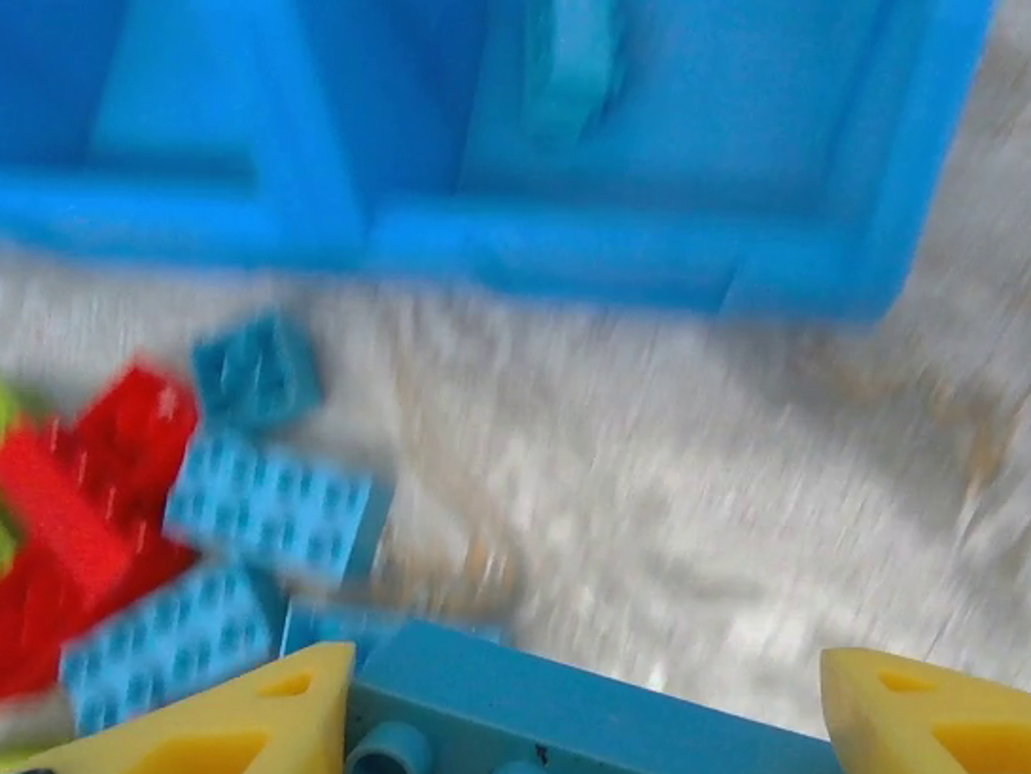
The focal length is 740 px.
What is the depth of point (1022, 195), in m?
0.24
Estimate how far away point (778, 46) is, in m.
0.26
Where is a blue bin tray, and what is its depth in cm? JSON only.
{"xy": [801, 159], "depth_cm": 24.6}
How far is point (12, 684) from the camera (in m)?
0.22
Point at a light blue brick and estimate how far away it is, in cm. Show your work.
Position in the image: (207, 627)
Edges: (67, 688), (278, 594)
Size in pixels = sqrt((278 - 67)^2 + (688 - 594)^2) = 231 px
Physical size ≈ 6.8 cm
Distance from the camera = focal length * physical size / size in pixels = 740 * 6.8 / 231 = 21.8 cm
